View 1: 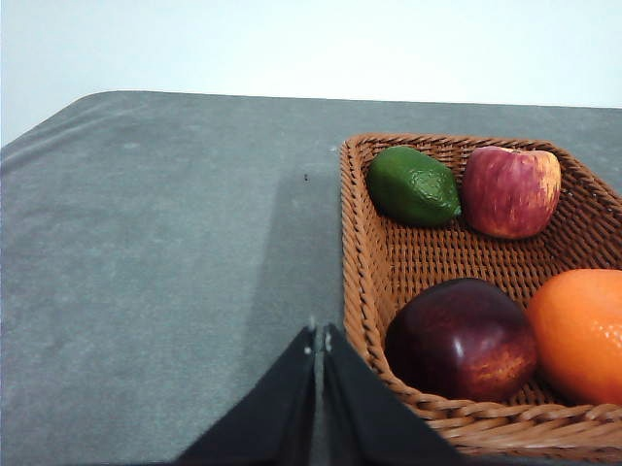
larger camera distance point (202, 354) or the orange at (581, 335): point (202, 354)
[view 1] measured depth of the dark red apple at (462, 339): 19.4 centimeters
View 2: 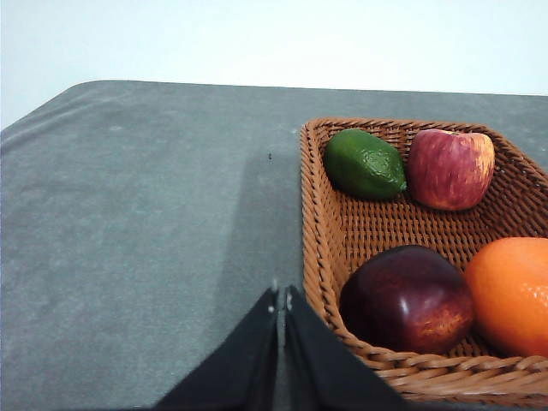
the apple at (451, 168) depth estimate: 32.1 centimeters
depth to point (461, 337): 20.3 centimeters
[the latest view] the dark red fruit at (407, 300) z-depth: 19.4 centimeters
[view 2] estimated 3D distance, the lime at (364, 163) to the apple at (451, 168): 7.1 centimeters
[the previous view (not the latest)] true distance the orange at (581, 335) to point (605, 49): 62.7 centimeters
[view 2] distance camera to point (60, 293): 27.8 centimeters
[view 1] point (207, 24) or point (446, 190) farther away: point (207, 24)
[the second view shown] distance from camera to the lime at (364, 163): 34.4 centimeters
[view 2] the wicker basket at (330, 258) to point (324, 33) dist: 53.2 centimeters
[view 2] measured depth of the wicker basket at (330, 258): 22.8 centimeters
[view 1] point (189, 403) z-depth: 23.8 centimeters
